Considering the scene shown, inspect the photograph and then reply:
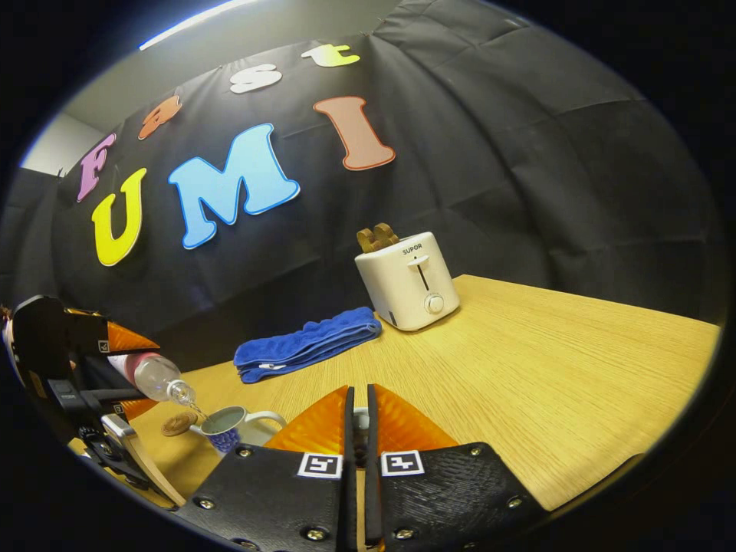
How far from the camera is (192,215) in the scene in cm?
55.1

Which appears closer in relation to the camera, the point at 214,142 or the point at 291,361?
the point at 291,361

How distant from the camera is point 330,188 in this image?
0.62m

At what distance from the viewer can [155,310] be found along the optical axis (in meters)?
0.54

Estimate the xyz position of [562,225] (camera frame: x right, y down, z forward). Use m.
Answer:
(0.463, -0.141, 0.435)

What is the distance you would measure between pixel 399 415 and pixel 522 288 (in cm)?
40.3

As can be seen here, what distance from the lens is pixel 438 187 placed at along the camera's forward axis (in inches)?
25.83

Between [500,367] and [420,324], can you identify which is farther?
[420,324]

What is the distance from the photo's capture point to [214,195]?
0.56m

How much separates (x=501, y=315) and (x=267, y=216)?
58.8cm

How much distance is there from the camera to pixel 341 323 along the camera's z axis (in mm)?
521

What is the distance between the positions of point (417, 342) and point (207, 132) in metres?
0.92

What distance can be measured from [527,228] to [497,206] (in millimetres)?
107

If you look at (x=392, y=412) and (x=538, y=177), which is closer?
(x=392, y=412)

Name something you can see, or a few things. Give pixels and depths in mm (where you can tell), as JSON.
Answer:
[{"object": "wooden table", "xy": [556, 383]}, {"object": "white toaster", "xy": [410, 280], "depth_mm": 388}, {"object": "folded blue towel", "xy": [307, 343], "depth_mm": 448}]

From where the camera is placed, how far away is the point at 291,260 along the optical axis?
0.61 metres

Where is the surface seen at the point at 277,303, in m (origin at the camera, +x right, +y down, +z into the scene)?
(-0.237, 0.083, 0.610)

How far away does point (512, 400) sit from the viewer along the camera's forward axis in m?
0.16
